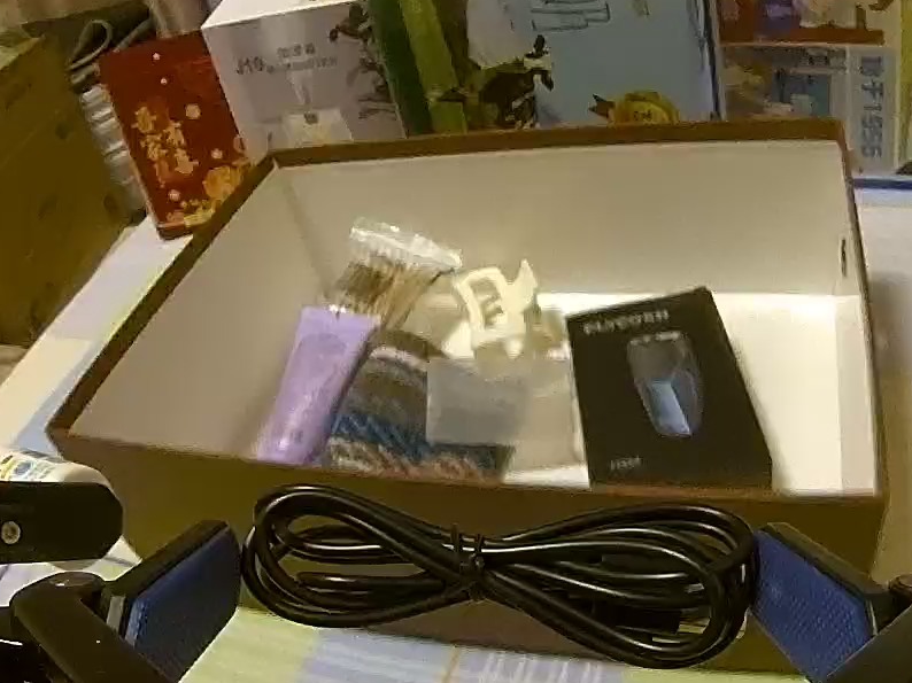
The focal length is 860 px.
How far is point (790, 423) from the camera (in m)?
0.415
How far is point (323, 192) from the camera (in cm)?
52.3
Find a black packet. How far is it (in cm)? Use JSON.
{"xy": [665, 405], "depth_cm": 38.2}
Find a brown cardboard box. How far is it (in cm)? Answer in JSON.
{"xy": [1, 177], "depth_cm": 114.2}
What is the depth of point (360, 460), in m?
0.419
